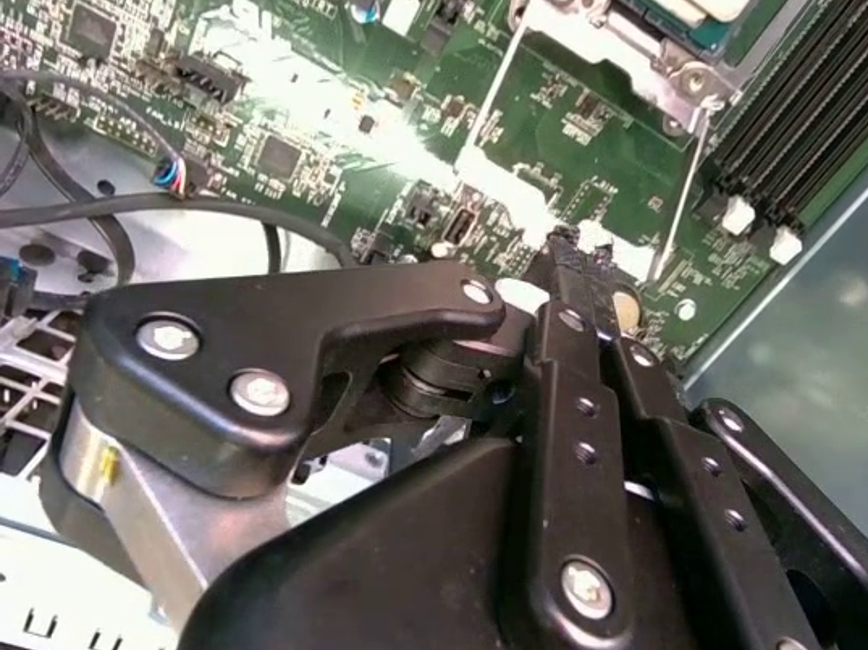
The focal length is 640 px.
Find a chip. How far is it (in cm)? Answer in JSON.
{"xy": [91, 29], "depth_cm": 17.9}
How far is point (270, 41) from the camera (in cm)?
18.2
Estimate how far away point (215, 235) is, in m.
0.228
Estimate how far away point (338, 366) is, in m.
0.091
